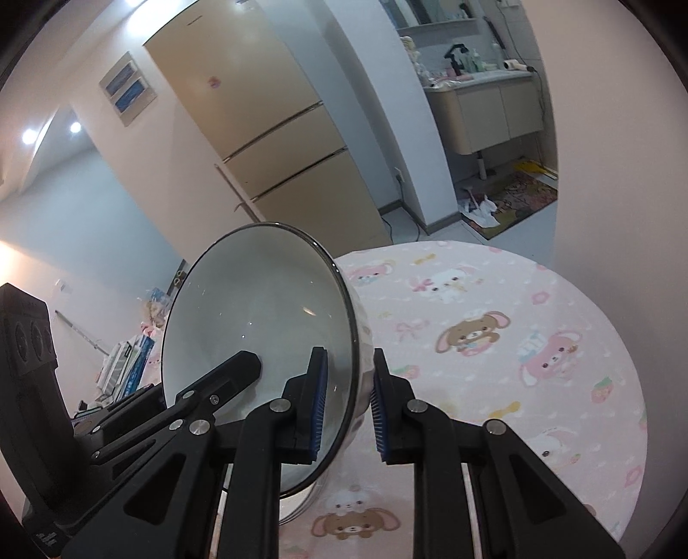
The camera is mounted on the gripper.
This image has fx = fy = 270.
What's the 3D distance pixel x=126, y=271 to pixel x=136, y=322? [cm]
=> 60.5 centimetres.
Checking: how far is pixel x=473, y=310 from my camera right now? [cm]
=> 31.0 centimetres.
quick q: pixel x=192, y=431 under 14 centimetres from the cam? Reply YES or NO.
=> YES.
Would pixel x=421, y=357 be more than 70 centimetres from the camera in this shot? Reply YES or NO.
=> NO.
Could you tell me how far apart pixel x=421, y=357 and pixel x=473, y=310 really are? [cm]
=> 9.2 centimetres.
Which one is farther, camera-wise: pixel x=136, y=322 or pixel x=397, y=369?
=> Pixel x=136, y=322.
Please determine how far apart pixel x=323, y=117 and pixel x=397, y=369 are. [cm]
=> 108.2 centimetres.
